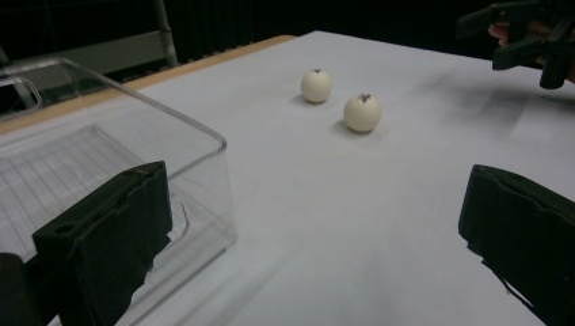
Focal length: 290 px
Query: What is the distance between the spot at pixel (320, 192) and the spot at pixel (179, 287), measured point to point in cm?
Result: 12.6
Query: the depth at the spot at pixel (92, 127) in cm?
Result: 33.5
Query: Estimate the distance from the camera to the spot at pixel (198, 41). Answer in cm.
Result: 210.8
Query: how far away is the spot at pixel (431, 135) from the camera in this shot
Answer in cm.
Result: 31.5
